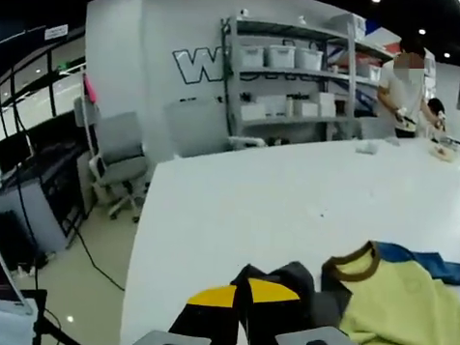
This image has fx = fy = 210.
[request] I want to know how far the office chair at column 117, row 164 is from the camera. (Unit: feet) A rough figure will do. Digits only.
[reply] 6
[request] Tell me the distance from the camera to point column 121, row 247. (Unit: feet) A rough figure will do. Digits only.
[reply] 5
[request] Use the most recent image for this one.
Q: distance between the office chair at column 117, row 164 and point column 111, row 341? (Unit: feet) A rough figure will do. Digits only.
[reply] 6
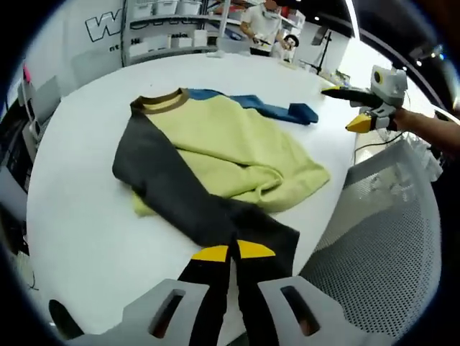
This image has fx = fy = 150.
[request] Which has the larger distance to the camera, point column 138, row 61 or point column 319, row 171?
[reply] point column 138, row 61
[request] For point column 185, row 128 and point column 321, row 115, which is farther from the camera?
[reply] point column 321, row 115
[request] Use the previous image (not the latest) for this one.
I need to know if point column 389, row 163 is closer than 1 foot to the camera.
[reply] no
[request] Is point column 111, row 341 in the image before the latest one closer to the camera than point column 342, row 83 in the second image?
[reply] yes
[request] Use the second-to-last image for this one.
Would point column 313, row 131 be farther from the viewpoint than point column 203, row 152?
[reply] yes
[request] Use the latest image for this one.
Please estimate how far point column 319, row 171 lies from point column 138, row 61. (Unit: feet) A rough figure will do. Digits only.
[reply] 8
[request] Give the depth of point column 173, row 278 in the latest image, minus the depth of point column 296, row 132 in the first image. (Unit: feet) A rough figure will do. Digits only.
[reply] -9
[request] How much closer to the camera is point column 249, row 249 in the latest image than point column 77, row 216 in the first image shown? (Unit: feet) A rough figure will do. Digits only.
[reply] 5
